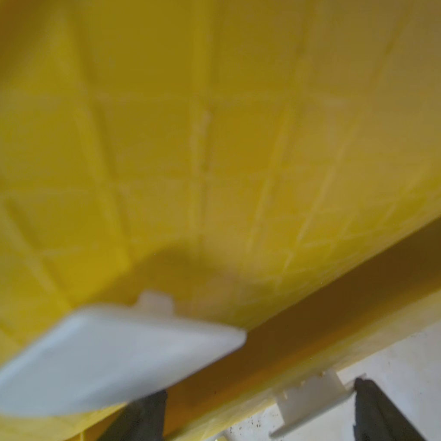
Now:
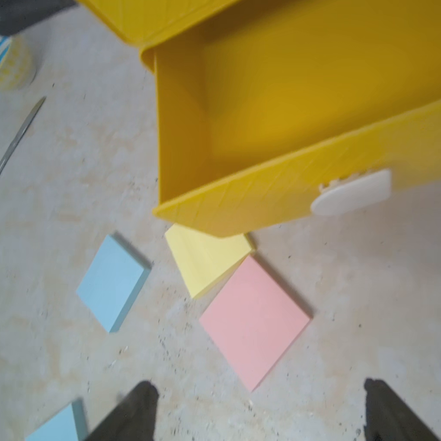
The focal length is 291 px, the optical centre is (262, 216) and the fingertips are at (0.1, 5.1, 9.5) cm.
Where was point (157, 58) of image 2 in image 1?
[85, 433]
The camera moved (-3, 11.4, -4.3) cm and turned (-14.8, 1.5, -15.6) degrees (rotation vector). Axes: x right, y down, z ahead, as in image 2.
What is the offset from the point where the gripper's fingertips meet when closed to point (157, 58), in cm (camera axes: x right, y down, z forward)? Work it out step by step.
In image 1: (85, 433)
Lens distortion: small, but non-square pixels can throw off triangulation
Estimated depth ≈ 17.5 cm
Right of the camera ≈ -6.3 cm
Down from the camera ≈ -8.9 cm
Offset = (right, down, depth) − fingertips = (-6.3, -8.9, 17.5) − (0.1, 5.1, 9.5) = (-6.4, -14.0, 8.0) cm
Between the fingers? no
